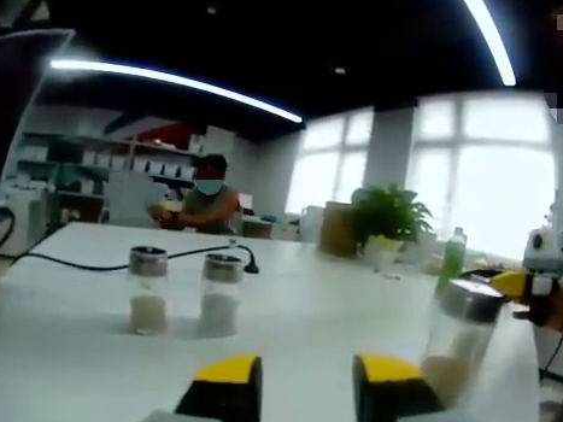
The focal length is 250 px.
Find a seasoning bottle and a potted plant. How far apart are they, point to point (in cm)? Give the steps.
Seasoning bottle: pixel (148, 264), depth ≈ 22.2 cm
Potted plant: pixel (387, 218), depth ≈ 105.2 cm
Offset across the image ≈ 52.6 cm
Depth offset = 105.2 - 22.2 = 83.0 cm
Distance = sqrt(offset across the image^2 + depth offset^2) = sqrt(52.6^2 + 83.0^2) = 98.3 cm
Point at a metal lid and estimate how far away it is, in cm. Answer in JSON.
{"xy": [467, 300], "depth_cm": 16.9}
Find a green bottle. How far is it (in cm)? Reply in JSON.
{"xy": [456, 244], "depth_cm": 66.4}
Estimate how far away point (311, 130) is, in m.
4.222
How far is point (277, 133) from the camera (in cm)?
502.2
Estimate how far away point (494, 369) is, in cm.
26.2
